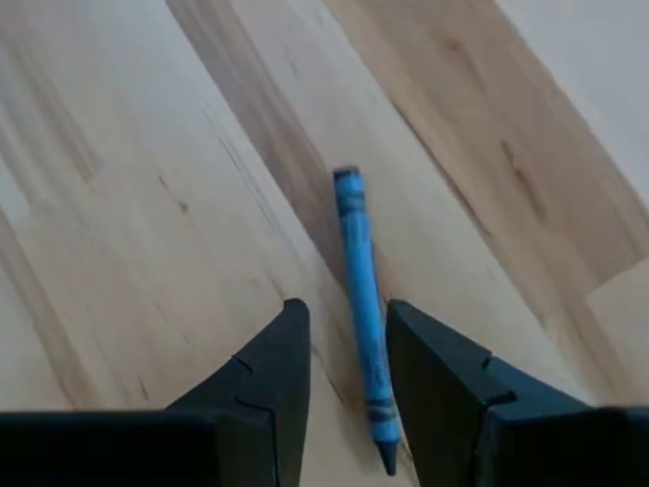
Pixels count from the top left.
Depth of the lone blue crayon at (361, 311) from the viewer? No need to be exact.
It's about 0.13 metres away.

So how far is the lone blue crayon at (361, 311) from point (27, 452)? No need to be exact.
Roughly 0.10 metres.

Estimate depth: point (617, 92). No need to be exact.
Close to 0.13 metres.

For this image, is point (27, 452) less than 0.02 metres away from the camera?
No.

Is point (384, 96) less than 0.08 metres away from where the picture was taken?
No.

